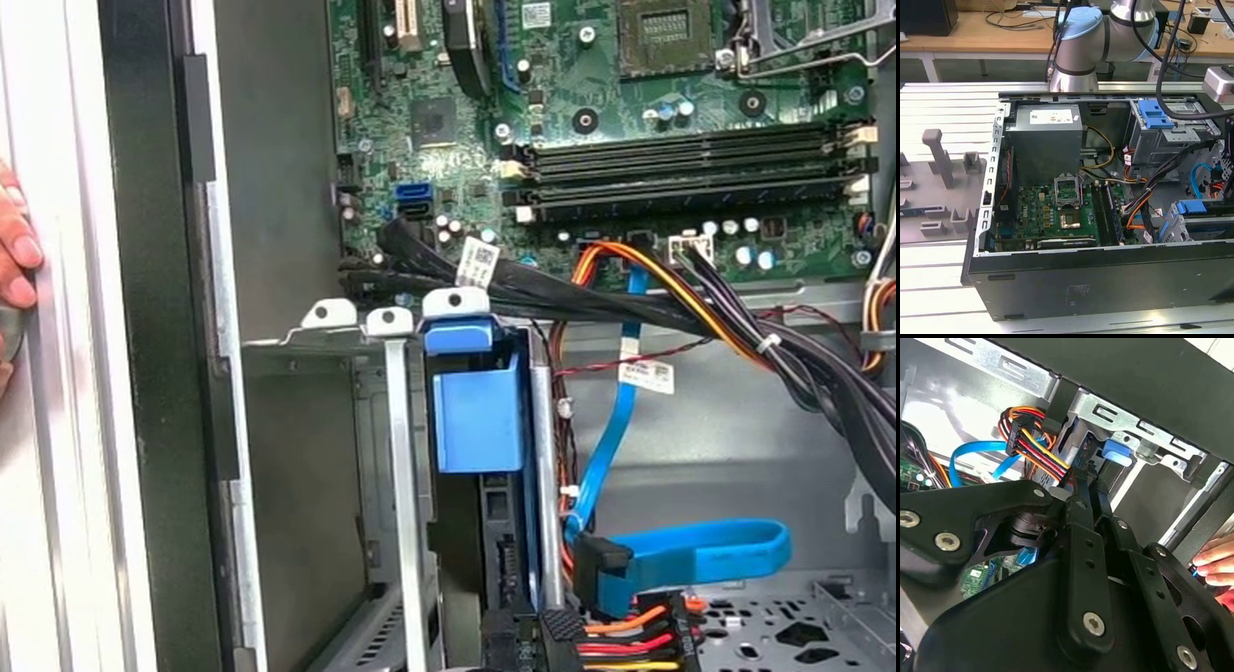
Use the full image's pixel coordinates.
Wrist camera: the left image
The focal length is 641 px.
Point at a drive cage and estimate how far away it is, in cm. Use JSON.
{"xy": [338, 322], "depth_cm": 16.8}
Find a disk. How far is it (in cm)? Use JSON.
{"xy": [477, 412], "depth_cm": 16.6}
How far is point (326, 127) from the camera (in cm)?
29.7
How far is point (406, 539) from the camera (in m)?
0.17
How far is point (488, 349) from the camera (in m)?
0.16
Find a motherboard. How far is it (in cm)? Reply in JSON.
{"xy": [652, 98], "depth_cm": 29.2}
